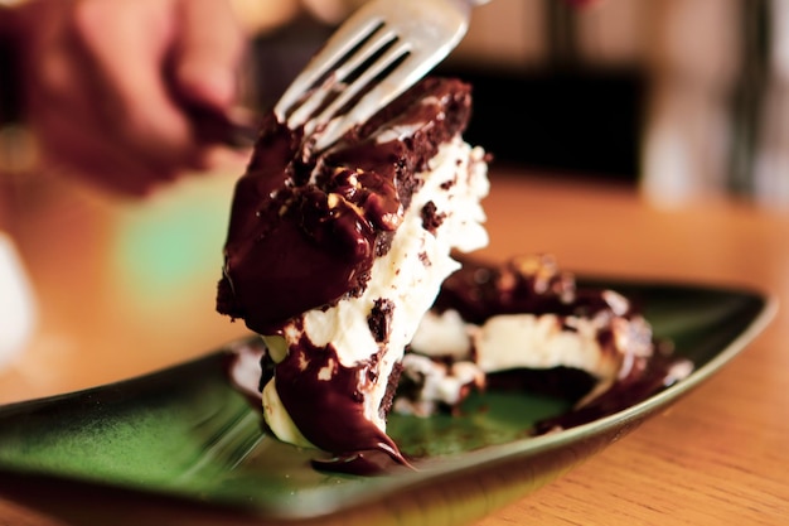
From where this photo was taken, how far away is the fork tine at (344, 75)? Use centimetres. 33.6 centimetres or so.
